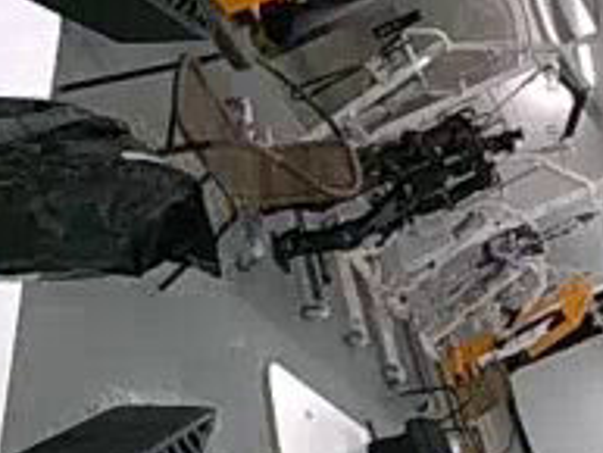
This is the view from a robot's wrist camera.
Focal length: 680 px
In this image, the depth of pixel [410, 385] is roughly 4.78 m.
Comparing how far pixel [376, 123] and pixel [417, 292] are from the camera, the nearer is pixel [376, 123].
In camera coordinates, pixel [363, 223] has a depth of 3.45 m.
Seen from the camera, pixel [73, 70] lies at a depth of 2.61 m.
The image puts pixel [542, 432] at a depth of 7.90 m.
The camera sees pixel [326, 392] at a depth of 3.37 m.
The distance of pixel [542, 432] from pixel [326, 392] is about 5.59 m.
